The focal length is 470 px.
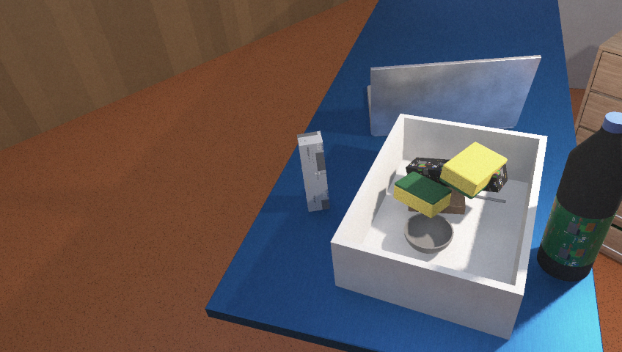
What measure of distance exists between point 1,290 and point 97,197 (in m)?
0.605

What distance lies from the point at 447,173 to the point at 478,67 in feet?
0.917

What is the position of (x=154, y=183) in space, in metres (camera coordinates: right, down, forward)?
(-0.827, 0.041, 2.496)

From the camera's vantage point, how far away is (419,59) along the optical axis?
1.478 metres

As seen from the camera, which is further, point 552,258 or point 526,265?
point 552,258

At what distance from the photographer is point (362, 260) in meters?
0.783

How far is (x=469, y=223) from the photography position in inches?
37.11

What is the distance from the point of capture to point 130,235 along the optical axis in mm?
2223

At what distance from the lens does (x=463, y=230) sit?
3.050ft

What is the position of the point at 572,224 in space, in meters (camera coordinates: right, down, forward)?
(0.412, 0.077, 0.745)

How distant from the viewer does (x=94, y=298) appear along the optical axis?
1.962 meters

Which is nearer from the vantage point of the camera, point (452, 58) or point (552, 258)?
point (552, 258)

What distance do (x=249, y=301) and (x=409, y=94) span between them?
575 mm

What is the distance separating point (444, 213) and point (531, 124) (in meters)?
0.396

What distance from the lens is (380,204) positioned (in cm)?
100.1

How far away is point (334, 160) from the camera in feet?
3.751

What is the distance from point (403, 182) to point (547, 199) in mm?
307

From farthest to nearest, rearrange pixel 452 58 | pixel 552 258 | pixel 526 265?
pixel 452 58 > pixel 552 258 > pixel 526 265

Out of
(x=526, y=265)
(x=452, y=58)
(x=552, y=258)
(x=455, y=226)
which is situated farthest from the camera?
(x=452, y=58)

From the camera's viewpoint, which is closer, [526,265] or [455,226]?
[526,265]

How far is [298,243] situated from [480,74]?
53.3 cm

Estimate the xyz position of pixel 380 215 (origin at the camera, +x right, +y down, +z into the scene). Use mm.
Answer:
(144, 82, 985)

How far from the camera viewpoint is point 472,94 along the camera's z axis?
107.3cm
